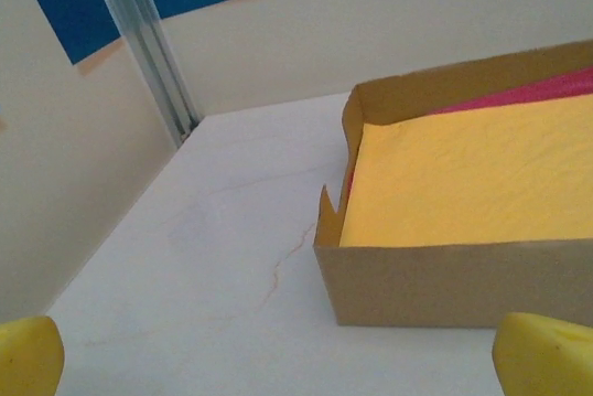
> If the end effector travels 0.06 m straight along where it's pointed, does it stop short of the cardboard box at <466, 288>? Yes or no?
yes
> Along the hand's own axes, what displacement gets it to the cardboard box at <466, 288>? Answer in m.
Move 0.088 m to the right, 0.059 m down and 0.086 m forward.
